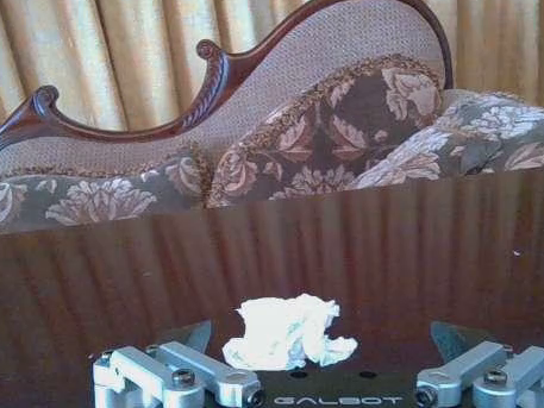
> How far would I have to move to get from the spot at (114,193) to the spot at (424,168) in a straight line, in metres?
0.916 m
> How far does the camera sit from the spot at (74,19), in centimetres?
202.1 cm
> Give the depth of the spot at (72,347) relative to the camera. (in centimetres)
28.6 cm
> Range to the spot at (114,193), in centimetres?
144.6 cm
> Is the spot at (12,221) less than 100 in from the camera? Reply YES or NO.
YES
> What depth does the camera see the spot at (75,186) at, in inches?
57.1 in
